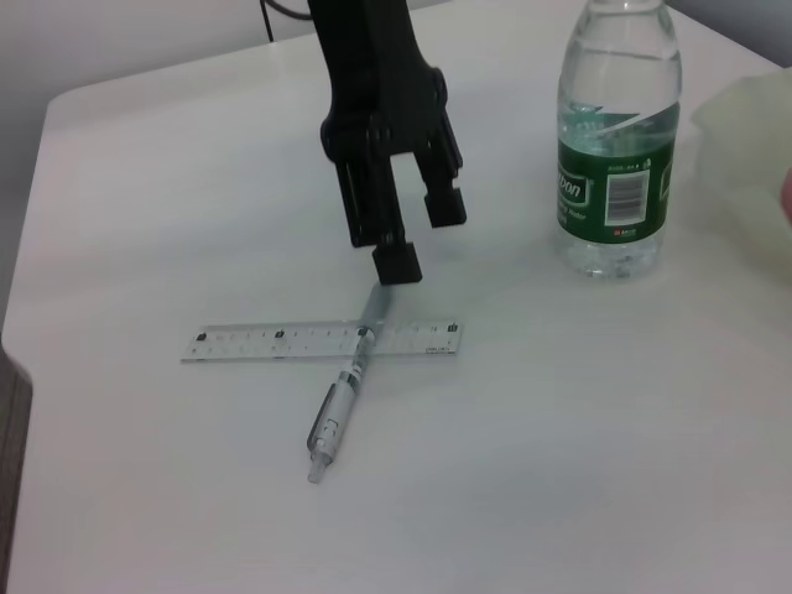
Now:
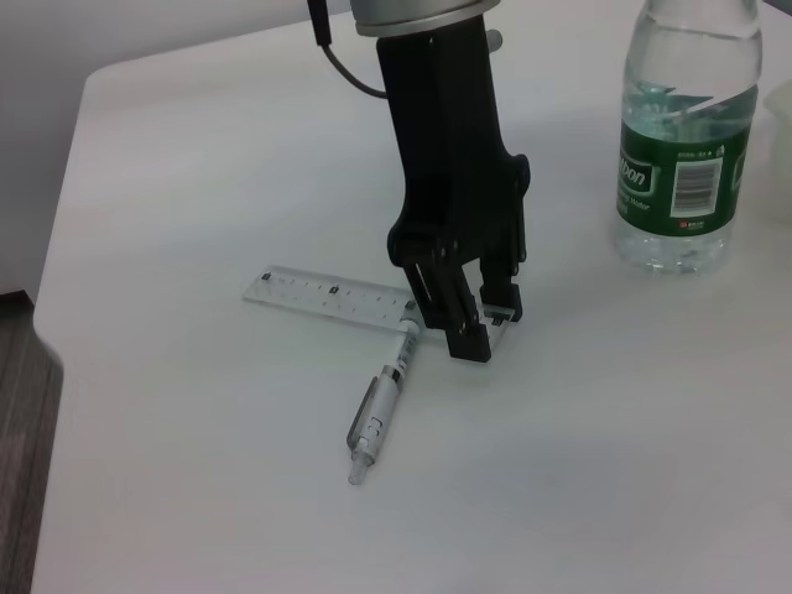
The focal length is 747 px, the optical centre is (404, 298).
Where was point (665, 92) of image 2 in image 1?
[594, 110]
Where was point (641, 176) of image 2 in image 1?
[577, 188]
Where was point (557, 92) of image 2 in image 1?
[505, 110]
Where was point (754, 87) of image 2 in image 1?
[676, 103]
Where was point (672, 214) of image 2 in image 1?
[606, 223]
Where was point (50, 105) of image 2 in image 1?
[11, 129]
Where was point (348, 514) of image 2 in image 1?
[307, 510]
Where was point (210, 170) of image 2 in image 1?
[172, 189]
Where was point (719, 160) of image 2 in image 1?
[646, 172]
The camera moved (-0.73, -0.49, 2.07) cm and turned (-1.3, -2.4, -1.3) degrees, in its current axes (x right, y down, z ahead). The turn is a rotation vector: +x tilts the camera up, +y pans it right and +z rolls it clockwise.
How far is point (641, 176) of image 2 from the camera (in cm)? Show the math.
In image 1: (577, 188)
Lens distortion: small
With the camera's turn undone = (577, 188) rotated by (1.3, 2.4, 1.3) degrees = (614, 174)
Disparity in x = 614 − 641 = -27 px
Pixels from centre = 614 − 404 = 210 px
Depth = (focal length × move right − pixels from centre × move ahead) ÷ disparity = (747 × (-0.73) − 210 × 2.07) ÷ (-27) = (-545.31 − 434.7) ÷ (-27) = -980.01 ÷ (-27) = 36.3 cm
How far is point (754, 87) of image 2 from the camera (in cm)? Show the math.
In image 1: (676, 103)
Lens distortion: small
With the camera's turn undone = (676, 103) rotated by (1.3, 2.4, 1.3) degrees = (719, 88)
Disparity in x = 719 − 754 = -35 px
Pixels from centre = 719 − 404 = 315 px
Depth = (focal length × move right − pixels from centre × move ahead) ÷ disparity = (747 × (-0.73) − 315 × 2.07) ÷ (-35) = (-545.31 − 652.05) ÷ (-35) = -1197.36 ÷ (-35) = 34.2 cm
